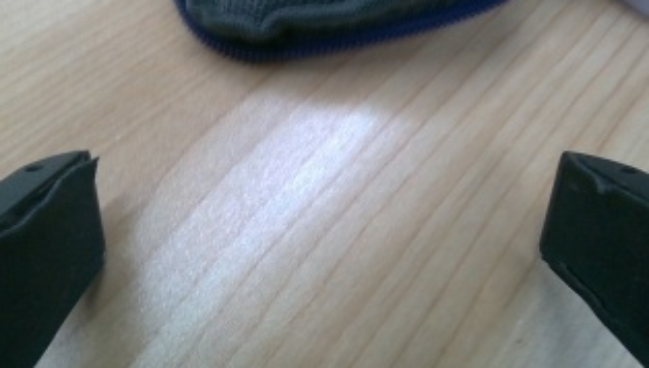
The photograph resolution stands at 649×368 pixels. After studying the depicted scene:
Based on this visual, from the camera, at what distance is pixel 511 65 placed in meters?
0.125

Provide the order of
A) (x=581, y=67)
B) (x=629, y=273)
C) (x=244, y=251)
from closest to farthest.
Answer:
1. (x=629, y=273)
2. (x=244, y=251)
3. (x=581, y=67)

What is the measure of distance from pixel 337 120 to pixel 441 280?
0.044 m

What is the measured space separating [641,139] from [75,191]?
132 mm

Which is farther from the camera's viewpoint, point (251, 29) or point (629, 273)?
point (251, 29)

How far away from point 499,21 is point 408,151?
0.052 metres

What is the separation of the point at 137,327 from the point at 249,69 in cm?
6.7

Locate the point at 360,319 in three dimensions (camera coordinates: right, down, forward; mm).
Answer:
(7, 28, 94)

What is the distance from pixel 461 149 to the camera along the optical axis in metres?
0.112

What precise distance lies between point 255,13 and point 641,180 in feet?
0.277

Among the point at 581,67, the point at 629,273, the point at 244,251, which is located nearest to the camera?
the point at 629,273

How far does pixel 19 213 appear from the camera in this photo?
62mm

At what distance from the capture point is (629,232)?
0.072 metres

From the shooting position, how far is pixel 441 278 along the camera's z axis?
99 mm

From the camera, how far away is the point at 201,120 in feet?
0.353

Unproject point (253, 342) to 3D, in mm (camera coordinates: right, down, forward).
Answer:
(-14, 32, 90)

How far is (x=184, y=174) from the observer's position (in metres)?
0.102

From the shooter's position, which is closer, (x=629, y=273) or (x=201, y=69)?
(x=629, y=273)

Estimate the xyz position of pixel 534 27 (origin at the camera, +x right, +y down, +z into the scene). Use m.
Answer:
(0.060, -0.045, 0.131)

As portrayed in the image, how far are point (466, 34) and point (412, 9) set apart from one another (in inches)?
1.15

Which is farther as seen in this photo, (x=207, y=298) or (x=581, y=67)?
(x=581, y=67)

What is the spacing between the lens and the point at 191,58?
0.375 ft

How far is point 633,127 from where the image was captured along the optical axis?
121 mm
